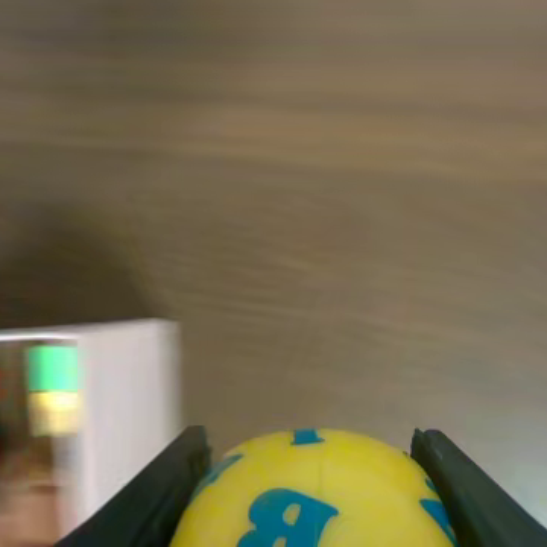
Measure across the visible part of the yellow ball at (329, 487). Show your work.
True size ~ 3.3 cm
Edges: (198, 487), (432, 487)
Size in pixels = 432 - 198 = 234 px
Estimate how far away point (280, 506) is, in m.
0.062
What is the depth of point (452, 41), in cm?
30.1
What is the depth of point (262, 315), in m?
0.306
